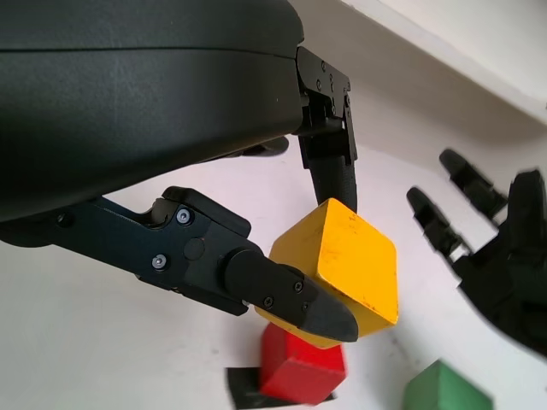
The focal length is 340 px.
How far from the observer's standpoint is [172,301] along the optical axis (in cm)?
22.9

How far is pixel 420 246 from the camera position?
17.90 inches

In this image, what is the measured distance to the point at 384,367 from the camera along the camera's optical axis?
0.28 m

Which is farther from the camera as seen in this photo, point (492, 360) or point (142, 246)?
point (492, 360)

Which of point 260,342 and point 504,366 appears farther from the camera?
point 504,366

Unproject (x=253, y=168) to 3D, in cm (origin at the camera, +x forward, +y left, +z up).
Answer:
(35.4, 2.1, 3.5)

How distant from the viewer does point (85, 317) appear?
7.86 inches

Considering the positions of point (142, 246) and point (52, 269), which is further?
point (52, 269)

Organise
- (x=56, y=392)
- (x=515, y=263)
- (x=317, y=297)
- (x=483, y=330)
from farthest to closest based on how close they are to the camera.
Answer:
1. (x=483, y=330)
2. (x=515, y=263)
3. (x=56, y=392)
4. (x=317, y=297)

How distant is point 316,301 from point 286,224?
219mm

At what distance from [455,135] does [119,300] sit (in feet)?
1.93

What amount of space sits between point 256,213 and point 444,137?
435mm

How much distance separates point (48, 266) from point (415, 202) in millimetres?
314

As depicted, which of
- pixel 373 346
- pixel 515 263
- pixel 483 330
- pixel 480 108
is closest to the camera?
pixel 515 263

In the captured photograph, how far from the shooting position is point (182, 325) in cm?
22.1

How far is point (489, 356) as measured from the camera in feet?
1.18

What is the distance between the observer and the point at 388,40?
1.476ft

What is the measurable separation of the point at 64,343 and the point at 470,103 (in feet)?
2.01

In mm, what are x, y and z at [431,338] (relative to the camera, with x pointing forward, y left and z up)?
(337, -160, -139)

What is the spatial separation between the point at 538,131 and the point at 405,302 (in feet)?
1.57

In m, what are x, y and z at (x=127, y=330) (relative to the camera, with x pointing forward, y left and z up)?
(0.206, 0.090, -0.079)

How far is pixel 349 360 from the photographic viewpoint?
272mm

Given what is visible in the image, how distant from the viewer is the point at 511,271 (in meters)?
0.23
